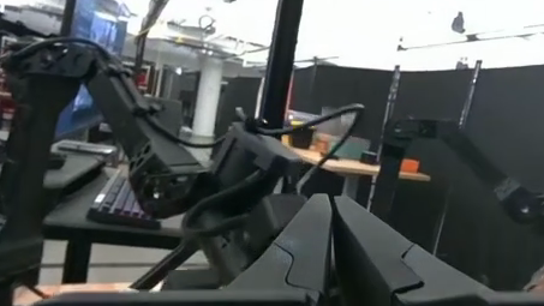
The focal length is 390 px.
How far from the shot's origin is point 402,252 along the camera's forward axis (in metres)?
0.069

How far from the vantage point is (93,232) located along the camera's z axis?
0.865 meters

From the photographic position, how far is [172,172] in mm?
389

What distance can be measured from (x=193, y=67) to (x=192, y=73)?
73mm

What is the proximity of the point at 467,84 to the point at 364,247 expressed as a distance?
2893 millimetres

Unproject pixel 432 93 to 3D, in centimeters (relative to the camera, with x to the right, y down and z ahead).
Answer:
(122.7, -45.7, 287.4)

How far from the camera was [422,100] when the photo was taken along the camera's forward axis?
116.07 inches

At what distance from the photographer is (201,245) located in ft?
1.207

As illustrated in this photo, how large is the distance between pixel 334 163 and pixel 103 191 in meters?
1.468

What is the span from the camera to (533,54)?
3506 mm

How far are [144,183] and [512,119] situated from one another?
2.375 metres

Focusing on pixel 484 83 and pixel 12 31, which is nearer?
pixel 12 31

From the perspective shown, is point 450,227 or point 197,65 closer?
point 450,227

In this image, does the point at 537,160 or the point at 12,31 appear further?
the point at 537,160

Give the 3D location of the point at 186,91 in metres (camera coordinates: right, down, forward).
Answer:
(-1.001, -0.727, 4.663)

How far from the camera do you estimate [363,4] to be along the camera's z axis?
14.363 feet

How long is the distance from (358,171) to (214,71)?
2911 millimetres

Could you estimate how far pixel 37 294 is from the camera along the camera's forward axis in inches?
23.60

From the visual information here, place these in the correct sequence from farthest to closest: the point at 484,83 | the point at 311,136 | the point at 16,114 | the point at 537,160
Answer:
the point at 311,136
the point at 484,83
the point at 537,160
the point at 16,114

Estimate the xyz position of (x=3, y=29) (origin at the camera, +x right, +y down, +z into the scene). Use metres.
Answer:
(-0.691, -0.319, 1.030)

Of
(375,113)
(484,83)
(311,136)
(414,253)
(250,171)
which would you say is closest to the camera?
(414,253)

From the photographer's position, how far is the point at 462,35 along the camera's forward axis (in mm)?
4226

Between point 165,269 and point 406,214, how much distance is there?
2.637 metres
